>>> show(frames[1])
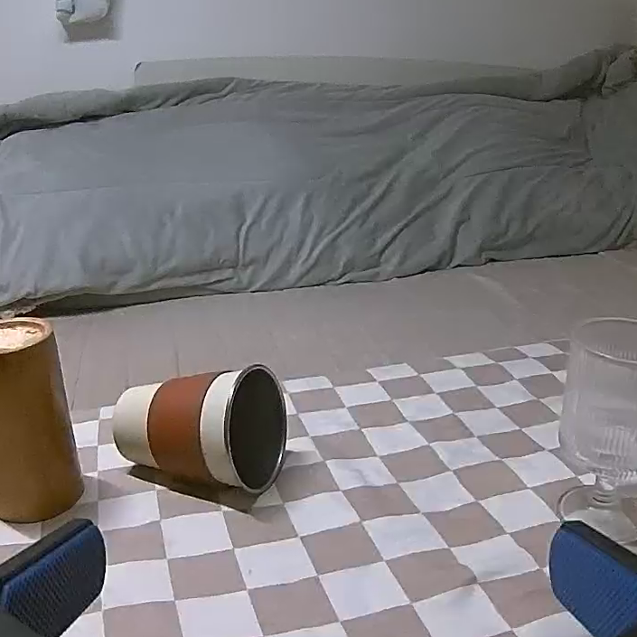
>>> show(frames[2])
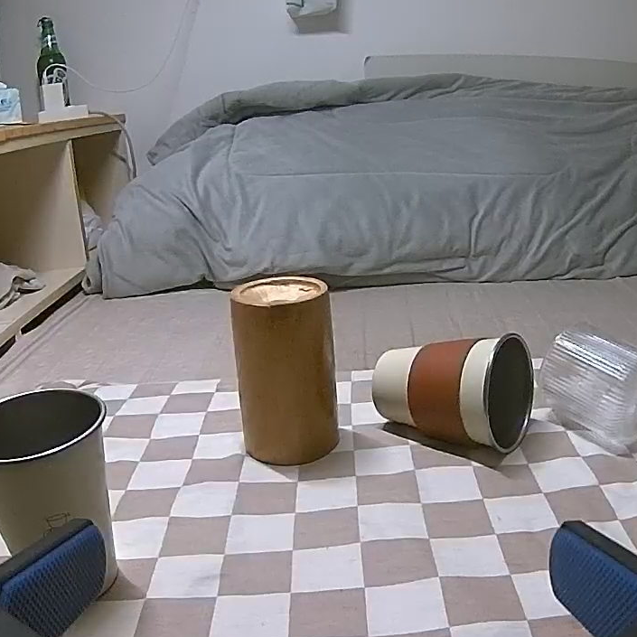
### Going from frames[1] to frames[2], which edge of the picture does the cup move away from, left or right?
Left

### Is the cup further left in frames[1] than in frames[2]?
Yes

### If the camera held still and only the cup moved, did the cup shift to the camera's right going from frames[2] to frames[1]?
No

